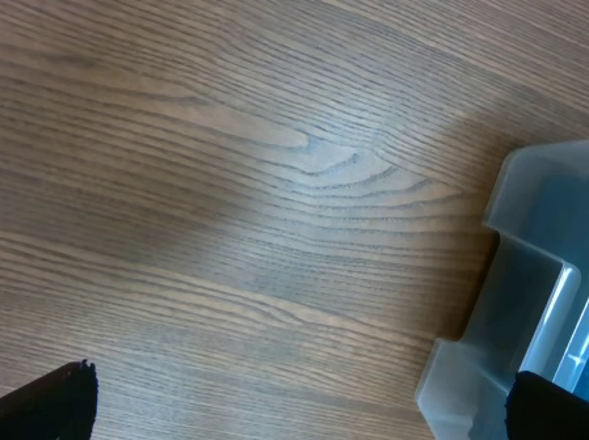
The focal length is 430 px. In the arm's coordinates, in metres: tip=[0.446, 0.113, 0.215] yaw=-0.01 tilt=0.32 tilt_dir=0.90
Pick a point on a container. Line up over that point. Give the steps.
Container: at (579, 189)
Where the gripper would land: (238, 223)
Offset right in the image ~ 0.201 m
Offset up in the image ~ 0.031 m
Image right, in the arm's axes = (cos(yaw), sin(yaw)) = (cos(-0.01), sin(-0.01)) = (1.000, -0.010)
Image up, in the arm's axes = (-sin(yaw), cos(yaw)) = (0.010, 1.000)
Move = offset right * image right + offset up * image up = 0.201 * (1.000, -0.010) + 0.031 * (0.010, 1.000) = (0.201, 0.029) m
Target = tip + move = (0.446, 0.113) + (0.201, 0.029) = (0.647, 0.142) m
Distance to move = sqrt(0.201**2 + 0.029**2) = 0.203 m
Lined up before moving (within 0.02 m)? 0.203 >= 0.02, so no
